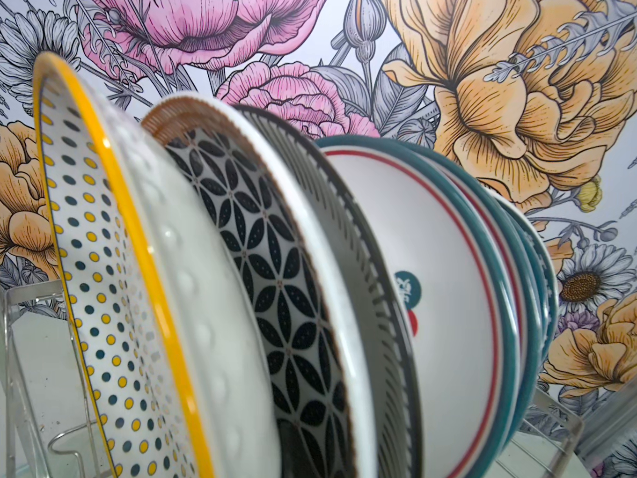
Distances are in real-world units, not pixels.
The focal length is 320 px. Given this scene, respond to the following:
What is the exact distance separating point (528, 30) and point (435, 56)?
9.8 centimetres

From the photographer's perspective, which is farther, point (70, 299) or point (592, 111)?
point (592, 111)

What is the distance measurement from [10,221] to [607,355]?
3.460 ft

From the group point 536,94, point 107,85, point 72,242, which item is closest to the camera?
point 72,242

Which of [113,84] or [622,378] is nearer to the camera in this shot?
[113,84]

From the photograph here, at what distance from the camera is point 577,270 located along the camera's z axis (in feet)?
1.840

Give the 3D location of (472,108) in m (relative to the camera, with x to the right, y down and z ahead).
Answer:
(0.188, -0.152, 0.456)

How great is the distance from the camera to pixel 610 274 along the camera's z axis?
1.863 feet

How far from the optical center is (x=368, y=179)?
0.168 meters

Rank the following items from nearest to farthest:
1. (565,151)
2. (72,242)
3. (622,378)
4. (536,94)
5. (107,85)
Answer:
(72,242) < (107,85) < (536,94) < (565,151) < (622,378)

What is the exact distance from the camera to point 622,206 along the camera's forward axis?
0.523 m

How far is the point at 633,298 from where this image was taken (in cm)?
58.8

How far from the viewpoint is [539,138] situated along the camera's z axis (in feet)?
1.566

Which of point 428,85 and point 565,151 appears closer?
point 428,85

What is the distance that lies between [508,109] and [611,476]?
0.684 meters

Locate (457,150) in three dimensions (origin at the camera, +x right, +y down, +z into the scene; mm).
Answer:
(180, -108, 476)

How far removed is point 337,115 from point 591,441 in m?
0.774

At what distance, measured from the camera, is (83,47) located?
1.236 feet

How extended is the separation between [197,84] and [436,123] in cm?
31.9

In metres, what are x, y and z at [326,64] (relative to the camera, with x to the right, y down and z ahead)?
(0.006, -0.203, 0.419)

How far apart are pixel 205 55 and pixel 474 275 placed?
0.405 metres

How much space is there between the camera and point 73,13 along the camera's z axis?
0.363 meters

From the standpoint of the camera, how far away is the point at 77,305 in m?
0.160
